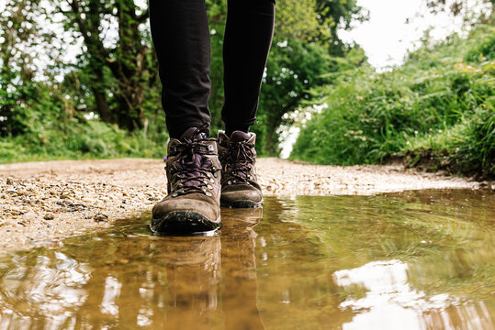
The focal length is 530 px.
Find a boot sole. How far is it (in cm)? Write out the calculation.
Pixel: (184, 224)
Edges: (150, 225), (220, 223)
Size in the image = sqrt((220 - 150)^2 + (225 - 223)^2) = 70 px
Actual size: about 9.9 cm
Distance from the camera = focal length * actual size / size in the image = 530 * 9.9 / 70 = 75.0 cm
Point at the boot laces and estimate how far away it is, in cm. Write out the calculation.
Pixel: (194, 168)
Edges: (193, 138), (194, 192)
Size in the image = sqrt((194 - 193)^2 + (192 - 138)^2) = 54 px
Actual size: about 8.6 cm
Distance from the camera = focal length * actual size / size in the image = 530 * 8.6 / 54 = 84.4 cm
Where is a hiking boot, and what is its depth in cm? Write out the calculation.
Pixel: (190, 186)
Edges: (183, 233), (199, 129)
Size in the image = sqrt((199 - 183)^2 + (233 - 129)^2) = 105 px
Actual size: about 16.4 cm
Distance from the camera = focal length * actual size / size in the image = 530 * 16.4 / 105 = 82.8 cm
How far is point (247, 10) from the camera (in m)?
0.99
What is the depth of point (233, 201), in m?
0.97
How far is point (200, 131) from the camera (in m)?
0.86
